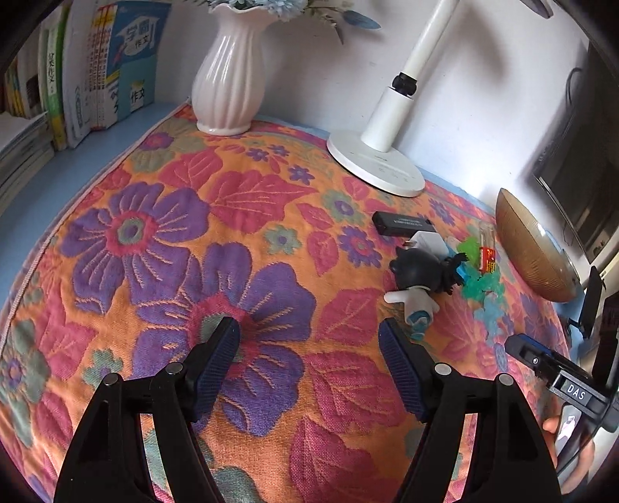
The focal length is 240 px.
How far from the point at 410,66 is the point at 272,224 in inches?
11.70

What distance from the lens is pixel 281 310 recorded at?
0.450 feet

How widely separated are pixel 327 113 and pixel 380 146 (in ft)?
0.400

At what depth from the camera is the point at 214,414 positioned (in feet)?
0.290

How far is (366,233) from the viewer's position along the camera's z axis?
0.689ft

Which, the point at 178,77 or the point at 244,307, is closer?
the point at 244,307

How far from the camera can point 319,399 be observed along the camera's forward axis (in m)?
0.110

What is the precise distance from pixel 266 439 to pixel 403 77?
1.326 ft

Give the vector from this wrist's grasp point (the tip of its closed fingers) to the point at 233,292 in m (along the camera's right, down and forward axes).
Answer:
(-0.043, -0.015, 0.003)

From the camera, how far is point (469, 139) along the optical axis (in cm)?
36.6

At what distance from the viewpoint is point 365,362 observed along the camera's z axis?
0.431 ft

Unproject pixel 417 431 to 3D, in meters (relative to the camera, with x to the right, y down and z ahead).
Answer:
(0.069, 0.107, 0.107)

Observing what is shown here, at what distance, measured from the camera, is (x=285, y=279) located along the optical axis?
152mm

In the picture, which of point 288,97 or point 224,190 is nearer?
point 224,190

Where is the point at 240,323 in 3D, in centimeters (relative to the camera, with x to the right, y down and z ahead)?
(-3.7, 3.6, 12.4)

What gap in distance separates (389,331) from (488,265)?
17.8cm

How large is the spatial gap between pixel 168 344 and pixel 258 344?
4.8 cm

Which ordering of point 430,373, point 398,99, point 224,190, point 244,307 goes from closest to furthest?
1. point 430,373
2. point 244,307
3. point 224,190
4. point 398,99

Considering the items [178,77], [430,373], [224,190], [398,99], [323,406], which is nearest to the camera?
[430,373]

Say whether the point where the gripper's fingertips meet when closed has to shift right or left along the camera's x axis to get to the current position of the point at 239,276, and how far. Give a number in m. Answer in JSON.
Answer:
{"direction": "left", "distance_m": 0.041}

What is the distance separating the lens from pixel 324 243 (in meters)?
0.184

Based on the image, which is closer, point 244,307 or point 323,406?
point 323,406

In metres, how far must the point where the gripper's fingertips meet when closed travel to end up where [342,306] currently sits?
0.033

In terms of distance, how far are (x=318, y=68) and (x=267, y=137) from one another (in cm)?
17.7

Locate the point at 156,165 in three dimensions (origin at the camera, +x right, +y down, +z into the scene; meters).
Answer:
(-0.142, -0.088, 0.180)

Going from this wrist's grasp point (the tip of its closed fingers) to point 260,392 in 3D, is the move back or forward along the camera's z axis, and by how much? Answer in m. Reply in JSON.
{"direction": "back", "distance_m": 0.027}

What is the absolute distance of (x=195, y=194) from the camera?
6.72 inches
